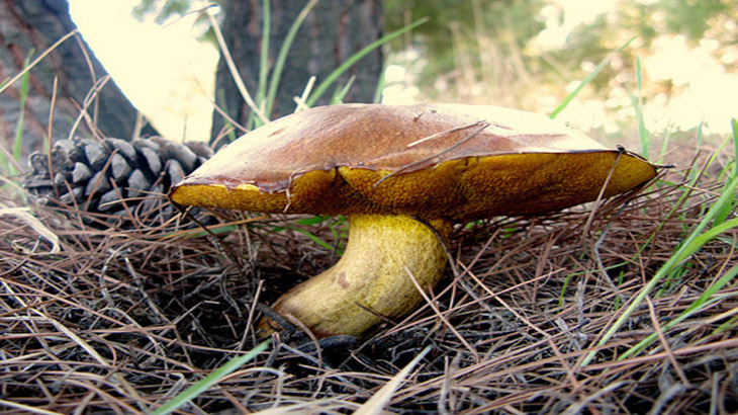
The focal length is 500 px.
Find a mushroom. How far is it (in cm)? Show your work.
Pixel: (400, 193)
Edges: (174, 201), (651, 165)
Size in pixels = sqrt((651 - 174)^2 + (201 - 165)^2) = 478 px
Actual size: about 11.5 cm
Depth = focal length * actual size / size in pixels = 500 * 11.5 / 478 = 12.0 cm
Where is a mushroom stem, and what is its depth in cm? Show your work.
Pixel: (369, 277)
Edges: (266, 330), (450, 225)
Size in pixels = sqrt((450 - 266)^2 + (330 - 225)^2) = 212 px
Actual size: about 6.1 cm
Depth = focal length * actual size / size in pixels = 500 * 6.1 / 212 = 14.4 cm
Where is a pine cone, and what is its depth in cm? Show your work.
Pixel: (113, 175)
Edges: (24, 183), (210, 155)
Size in pixels = sqrt((210 - 24)^2 + (183 - 155)^2) = 188 px
Actual size: about 6.9 cm
Depth = focal length * actual size / size in pixels = 500 * 6.9 / 188 = 18.4 cm
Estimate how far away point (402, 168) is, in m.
0.105
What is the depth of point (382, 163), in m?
0.106
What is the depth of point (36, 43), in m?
0.243
